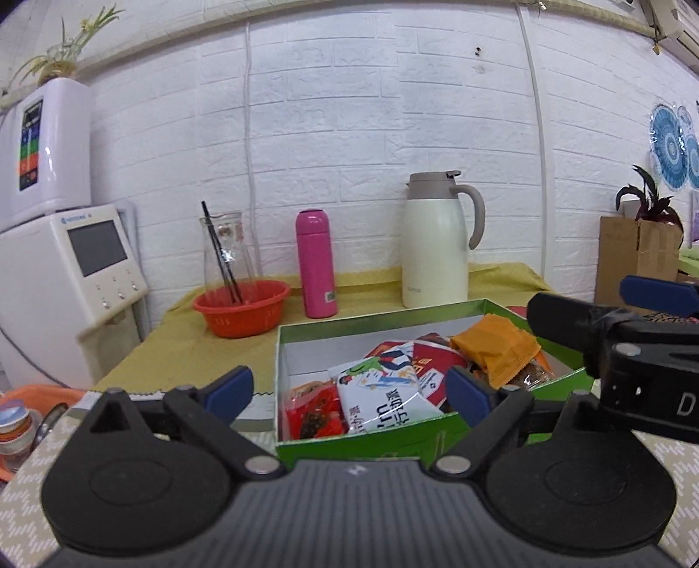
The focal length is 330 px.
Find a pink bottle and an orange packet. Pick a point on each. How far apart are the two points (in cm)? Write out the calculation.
Pink bottle: pixel (314, 264), depth ≈ 58.4 cm
Orange packet: pixel (498, 349), depth ≈ 25.6 cm
Difference across the image ≈ 22.2 cm
Depth difference = 58.4 - 25.6 = 32.8 cm
Distance = sqrt(difference across the image^2 + depth difference^2) = sqrt(22.2^2 + 32.8^2) = 39.6 cm
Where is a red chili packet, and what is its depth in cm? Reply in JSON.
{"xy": [312, 412], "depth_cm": 25.6}
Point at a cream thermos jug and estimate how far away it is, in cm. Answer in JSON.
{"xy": [437, 244], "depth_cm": 56.6}
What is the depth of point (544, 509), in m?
0.04
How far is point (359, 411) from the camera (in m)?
0.22
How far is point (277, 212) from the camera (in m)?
0.64
